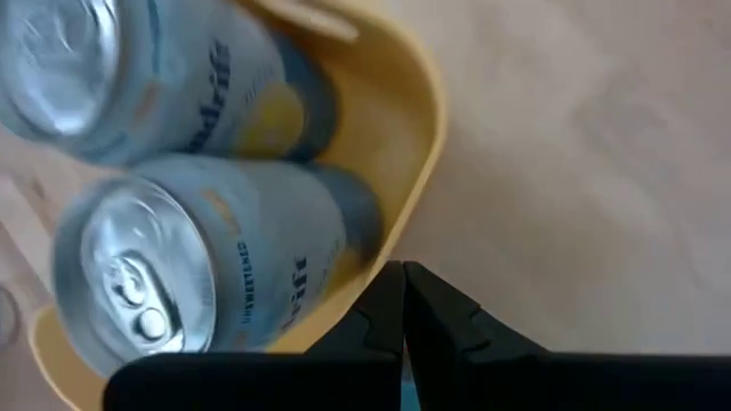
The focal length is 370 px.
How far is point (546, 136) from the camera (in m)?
0.169
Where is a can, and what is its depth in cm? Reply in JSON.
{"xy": [203, 243], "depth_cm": 9.1}
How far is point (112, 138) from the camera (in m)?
0.099
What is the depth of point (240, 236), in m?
0.099
